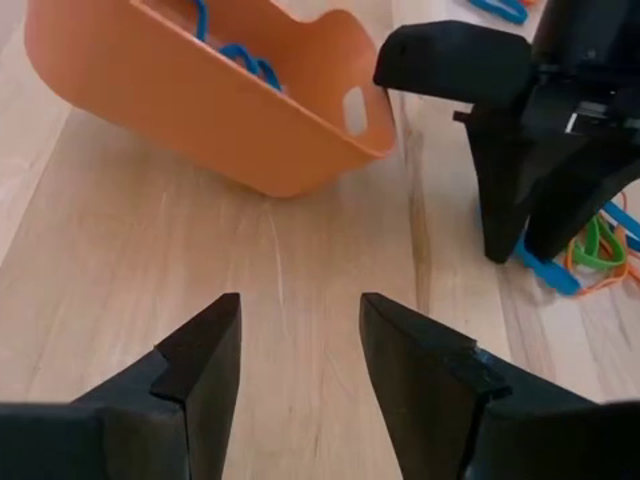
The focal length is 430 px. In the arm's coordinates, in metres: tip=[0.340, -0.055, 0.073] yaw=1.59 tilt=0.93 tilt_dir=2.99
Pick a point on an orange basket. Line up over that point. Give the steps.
Orange basket: pixel (218, 99)
Spot straight below the gripper: (243, 392)
Error right in the picture ≈ -0.024 m
Error up in the picture ≈ 0.085 m
Picture right, in the arm's axes = (cos(yaw), sin(yaw)) = (cos(1.59), sin(1.59)) = (-0.019, 1.000)
Picture up, in the arm's axes = (-sin(yaw), cos(yaw)) = (-1.000, -0.019)
Move = error right × picture right + error up × picture up = -0.024 × (-0.019, 1.000) + 0.085 × (-1.000, -0.019) = (-0.085, -0.026) m
Target = tip + move = (0.340, -0.055) + (-0.085, -0.026) = (0.255, -0.081) m
Length of the move = √((-0.085)² + (-0.026)²) = 0.089 m
Lined up before the move (within 0.02 m)? 0.089 ≥ 0.02, so no
